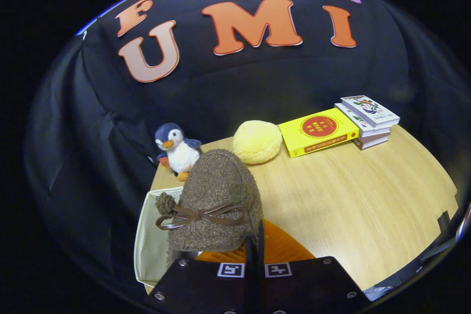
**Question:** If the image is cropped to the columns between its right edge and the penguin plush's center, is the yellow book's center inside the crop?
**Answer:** yes

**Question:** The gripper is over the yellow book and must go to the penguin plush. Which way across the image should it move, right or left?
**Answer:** left

